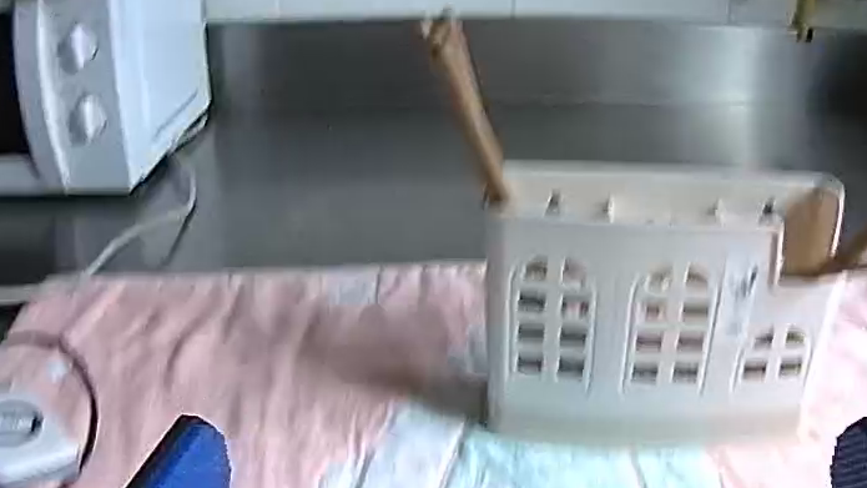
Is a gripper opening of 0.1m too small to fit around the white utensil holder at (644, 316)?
Yes.
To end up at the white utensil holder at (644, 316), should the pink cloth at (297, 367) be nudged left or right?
Right.
